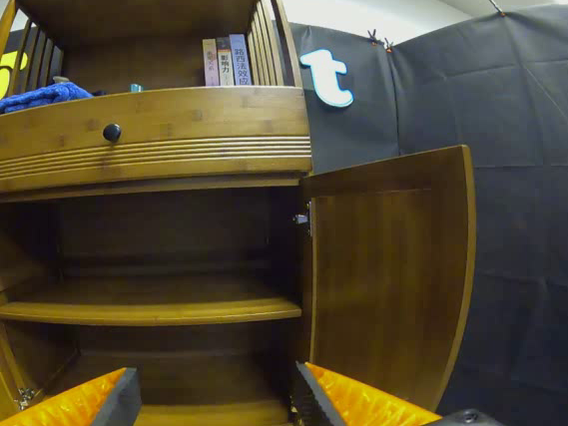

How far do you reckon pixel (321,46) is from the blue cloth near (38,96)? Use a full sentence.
The distance separating pixel (321,46) and the blue cloth near (38,96) is roughly 108.8 centimeters.
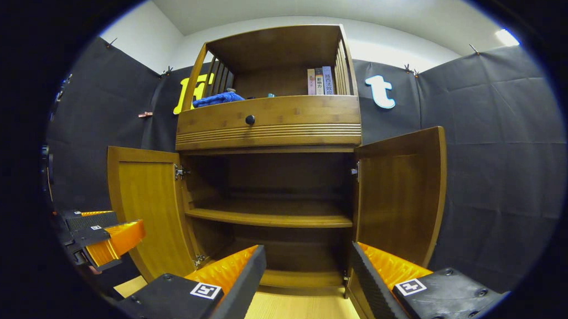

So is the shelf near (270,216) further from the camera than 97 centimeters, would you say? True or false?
false
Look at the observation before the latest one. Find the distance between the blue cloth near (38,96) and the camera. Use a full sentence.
The blue cloth near (38,96) sits 38.3 centimeters from the camera.
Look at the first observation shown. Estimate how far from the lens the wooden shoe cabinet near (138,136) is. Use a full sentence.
The estimated depth of the wooden shoe cabinet near (138,136) from the camera is 39.5 centimeters.
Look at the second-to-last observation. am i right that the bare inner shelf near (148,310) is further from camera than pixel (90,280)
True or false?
false
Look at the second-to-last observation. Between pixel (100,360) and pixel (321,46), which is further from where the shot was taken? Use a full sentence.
In terms of distance to the camera, between pixel (321,46) and pixel (100,360) the larger belongs to pixel (321,46).
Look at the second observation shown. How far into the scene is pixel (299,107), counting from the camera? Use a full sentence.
Pixel (299,107) lies at roughly 43.7 centimeters from the camera.
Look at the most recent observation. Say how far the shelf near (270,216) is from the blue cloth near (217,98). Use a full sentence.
The shelf near (270,216) and the blue cloth near (217,98) sit about 45.7 centimeters from each other.
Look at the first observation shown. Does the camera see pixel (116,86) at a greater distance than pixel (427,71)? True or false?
false
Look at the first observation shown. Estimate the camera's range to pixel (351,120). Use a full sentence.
Pixel (351,120) sits 113.8 centimeters from the camera.
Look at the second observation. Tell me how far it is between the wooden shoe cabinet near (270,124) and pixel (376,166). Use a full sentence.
The 3D distance between the wooden shoe cabinet near (270,124) and pixel (376,166) comes to 28.1 centimeters.
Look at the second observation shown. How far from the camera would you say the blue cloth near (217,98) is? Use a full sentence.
The blue cloth near (217,98) has a depth from the camera of 52.2 centimeters.
